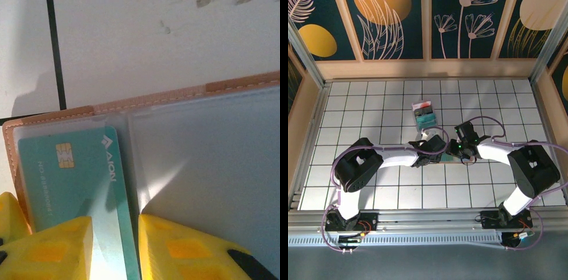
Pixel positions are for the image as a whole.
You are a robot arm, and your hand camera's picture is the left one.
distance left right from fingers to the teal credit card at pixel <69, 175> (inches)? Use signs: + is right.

-0.8

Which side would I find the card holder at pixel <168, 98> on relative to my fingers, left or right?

right

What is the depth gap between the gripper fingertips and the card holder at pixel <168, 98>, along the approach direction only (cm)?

1.7

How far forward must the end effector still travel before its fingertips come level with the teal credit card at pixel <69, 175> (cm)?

1.6

